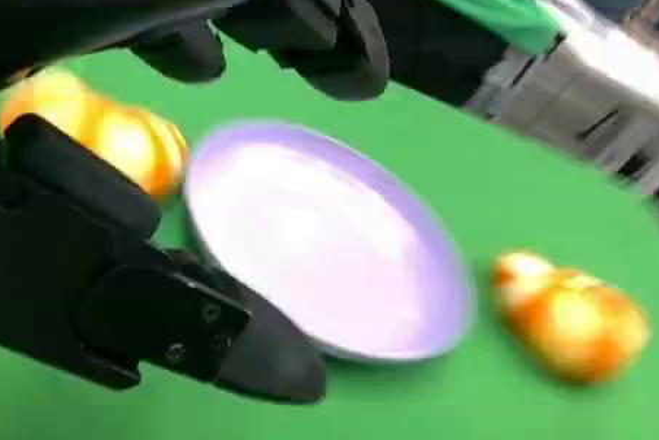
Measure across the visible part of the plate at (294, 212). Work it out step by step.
Physical size ≈ 19.3 cm
Edge pixels: (206, 140), (457, 342)
Size in the image = √((457 − 206)² + (342 − 140)²) = 322 px
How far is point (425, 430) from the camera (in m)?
0.290
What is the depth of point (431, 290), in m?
0.373
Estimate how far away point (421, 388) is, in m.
0.311
